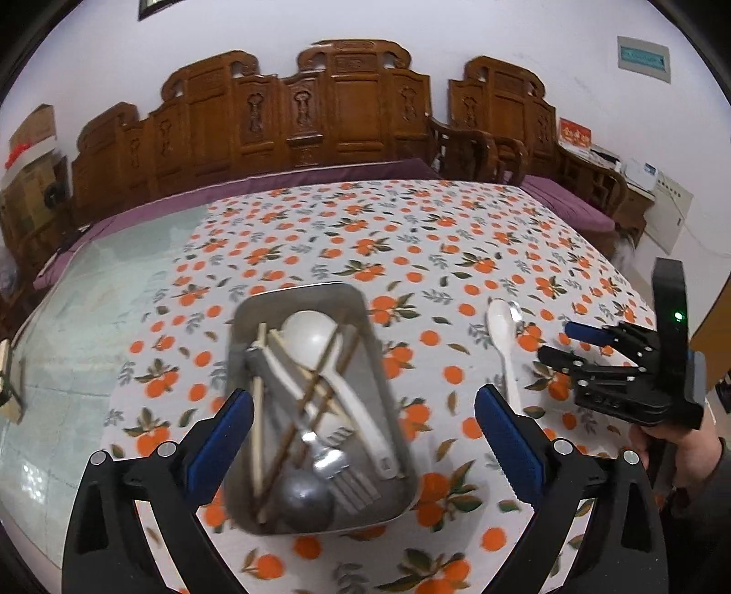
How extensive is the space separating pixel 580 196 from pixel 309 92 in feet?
4.736

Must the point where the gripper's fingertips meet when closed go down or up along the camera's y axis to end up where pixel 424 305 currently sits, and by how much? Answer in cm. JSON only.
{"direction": "up", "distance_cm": 4.1}

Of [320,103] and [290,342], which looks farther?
[320,103]

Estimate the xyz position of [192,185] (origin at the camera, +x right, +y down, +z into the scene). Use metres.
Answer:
(-0.842, -0.613, 1.082)

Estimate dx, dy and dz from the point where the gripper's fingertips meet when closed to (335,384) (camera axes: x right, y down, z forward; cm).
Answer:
(-2.4, 2.6, 9.7)

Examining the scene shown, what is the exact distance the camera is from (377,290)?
34.5cm

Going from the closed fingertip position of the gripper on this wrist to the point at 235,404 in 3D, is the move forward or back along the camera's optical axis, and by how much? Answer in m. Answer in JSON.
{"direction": "back", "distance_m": 0.034}

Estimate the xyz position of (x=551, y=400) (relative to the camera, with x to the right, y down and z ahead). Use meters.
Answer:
(0.187, 0.090, 0.227)

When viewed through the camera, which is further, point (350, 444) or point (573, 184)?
point (573, 184)

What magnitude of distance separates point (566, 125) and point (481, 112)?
0.631 m

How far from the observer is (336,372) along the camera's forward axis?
0.245 m

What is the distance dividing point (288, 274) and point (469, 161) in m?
0.802

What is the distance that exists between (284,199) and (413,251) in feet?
1.111

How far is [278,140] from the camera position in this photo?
106.2cm

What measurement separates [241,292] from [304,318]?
13.1cm

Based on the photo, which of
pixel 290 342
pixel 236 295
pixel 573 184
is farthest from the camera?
pixel 573 184

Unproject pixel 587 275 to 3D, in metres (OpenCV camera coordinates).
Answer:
(0.394, -0.063, 0.380)

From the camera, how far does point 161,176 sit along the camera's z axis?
3.352ft

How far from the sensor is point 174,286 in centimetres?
35.9

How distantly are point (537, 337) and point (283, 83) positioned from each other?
4.485 feet

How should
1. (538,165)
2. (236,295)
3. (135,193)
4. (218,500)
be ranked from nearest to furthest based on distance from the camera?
(218,500) → (236,295) → (135,193) → (538,165)

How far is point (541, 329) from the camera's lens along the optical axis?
11.64 inches

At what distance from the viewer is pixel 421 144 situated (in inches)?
45.07

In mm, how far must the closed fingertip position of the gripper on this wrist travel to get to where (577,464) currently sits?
98

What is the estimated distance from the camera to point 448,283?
0.355m

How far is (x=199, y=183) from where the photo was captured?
108.8 cm
